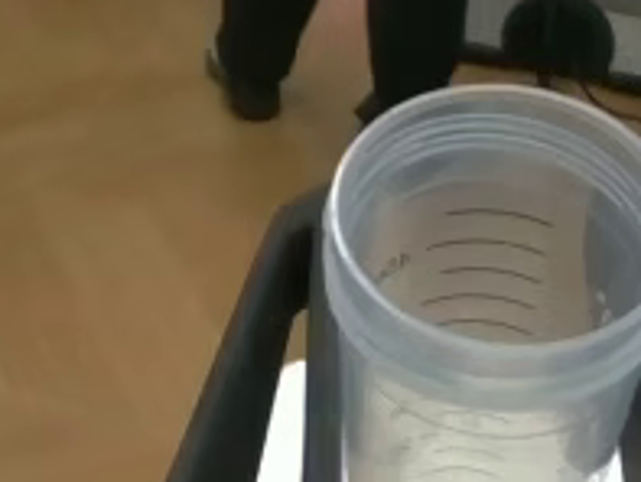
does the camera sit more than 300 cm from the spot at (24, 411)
no
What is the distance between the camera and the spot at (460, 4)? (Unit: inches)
59.5
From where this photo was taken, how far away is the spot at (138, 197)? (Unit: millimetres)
1651
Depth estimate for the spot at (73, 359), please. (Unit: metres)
1.395
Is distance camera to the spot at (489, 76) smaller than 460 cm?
yes
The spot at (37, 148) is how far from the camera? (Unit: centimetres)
174.0
